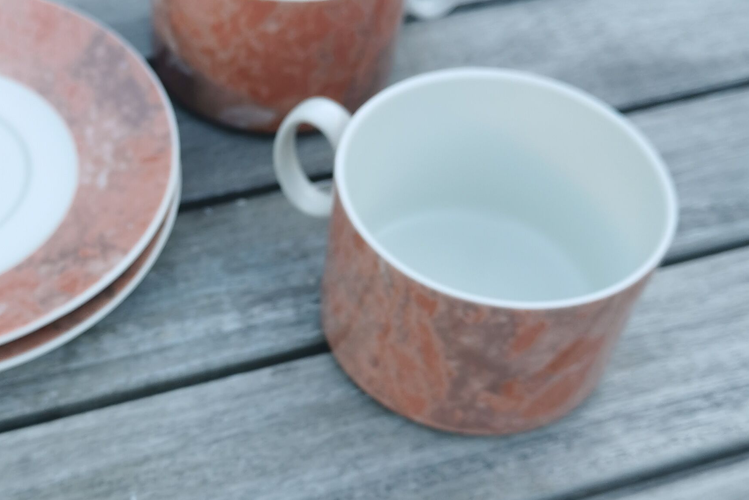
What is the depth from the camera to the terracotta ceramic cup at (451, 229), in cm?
33.0
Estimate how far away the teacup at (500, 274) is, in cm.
33.0
